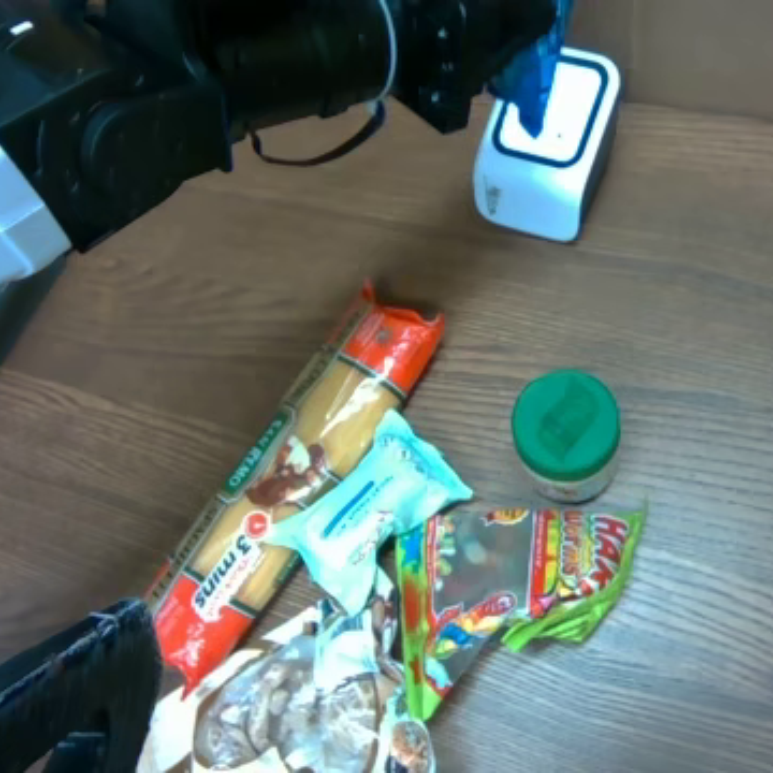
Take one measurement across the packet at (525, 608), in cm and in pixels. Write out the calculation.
Actual size ≈ 13.2 cm
Edges: (403, 618), (615, 602)
Size in the image = √((615 - 403)² + (618 - 602)²) = 213 px
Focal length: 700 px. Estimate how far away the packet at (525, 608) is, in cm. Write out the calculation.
Depth = focal length × actual size / size in the image = 700 × 13.2 / 213 = 43.4 cm
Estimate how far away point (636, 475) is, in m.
0.484
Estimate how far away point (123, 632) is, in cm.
8.7
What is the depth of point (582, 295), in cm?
54.5
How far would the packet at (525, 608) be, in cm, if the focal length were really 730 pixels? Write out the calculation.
Depth = focal length × actual size / size in the image = 730 × 13.2 / 213 = 45.2 cm
